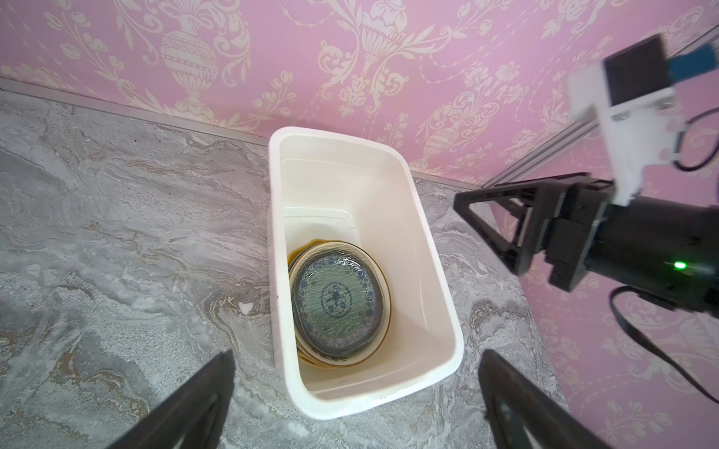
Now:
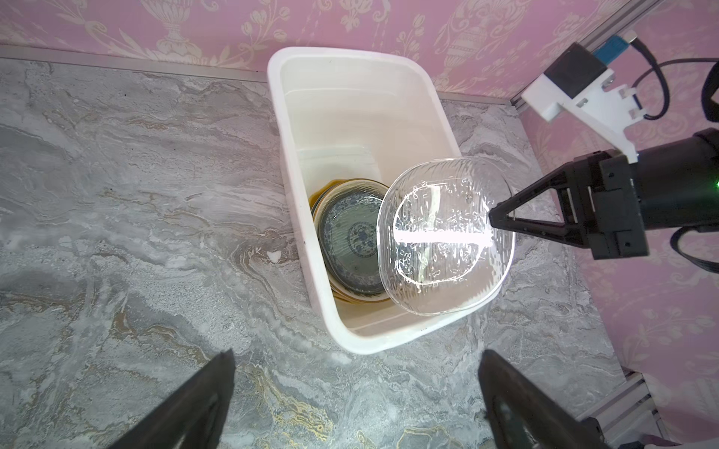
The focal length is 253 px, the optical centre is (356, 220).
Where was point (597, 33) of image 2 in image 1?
[547, 146]
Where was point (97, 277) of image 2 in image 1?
[56, 310]
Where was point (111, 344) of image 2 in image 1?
[47, 389]
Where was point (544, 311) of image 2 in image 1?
hidden
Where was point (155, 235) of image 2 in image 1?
[129, 273]
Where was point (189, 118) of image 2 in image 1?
[190, 167]
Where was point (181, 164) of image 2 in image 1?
[172, 208]
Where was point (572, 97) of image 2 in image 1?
moved
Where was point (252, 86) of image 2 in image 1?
[253, 148]
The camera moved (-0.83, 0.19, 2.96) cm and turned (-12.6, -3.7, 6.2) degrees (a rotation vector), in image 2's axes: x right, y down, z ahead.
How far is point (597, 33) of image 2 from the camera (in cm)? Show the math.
In image 1: (547, 146)
Lens distortion: small, but non-square pixels can throw off triangulation
Depth by eye ≈ 59.0 cm
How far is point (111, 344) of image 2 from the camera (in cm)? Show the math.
In image 1: (47, 389)
Lens distortion: small, but non-square pixels can throw off triangulation
Depth by eye ≈ 30.2 cm
